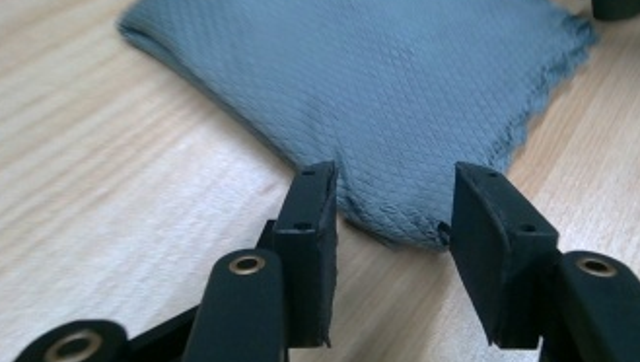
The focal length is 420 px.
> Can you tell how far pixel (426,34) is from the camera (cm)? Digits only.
14.4
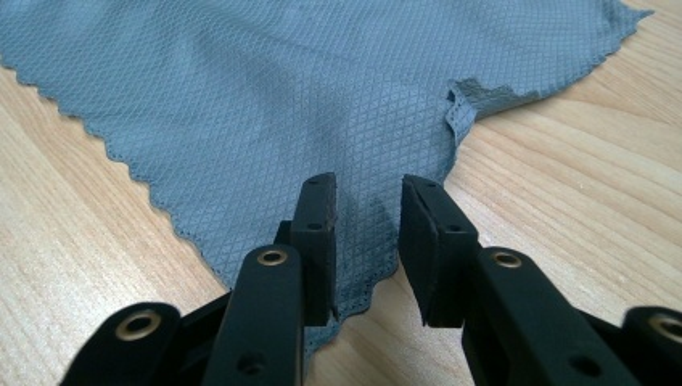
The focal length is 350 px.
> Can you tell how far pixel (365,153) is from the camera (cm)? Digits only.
11.4
